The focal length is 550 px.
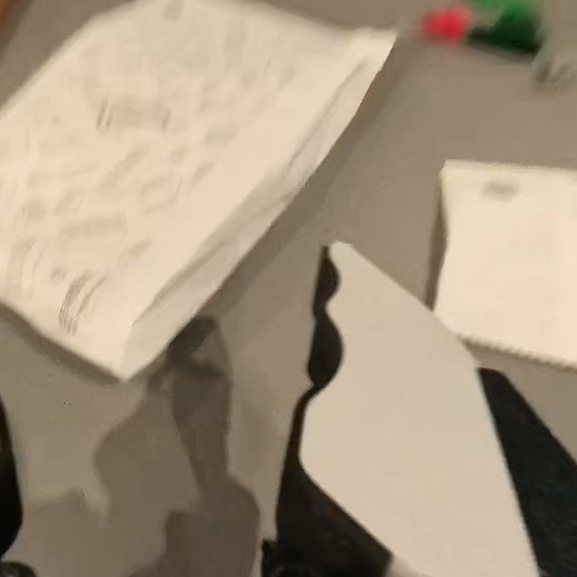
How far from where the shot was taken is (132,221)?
205mm

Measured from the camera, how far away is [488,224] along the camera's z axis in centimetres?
24.3

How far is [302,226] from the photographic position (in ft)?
0.796

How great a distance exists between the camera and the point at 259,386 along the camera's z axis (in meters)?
0.204

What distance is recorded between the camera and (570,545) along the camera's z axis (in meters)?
0.075

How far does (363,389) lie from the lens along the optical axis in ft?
0.296

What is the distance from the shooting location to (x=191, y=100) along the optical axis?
23.8 centimetres
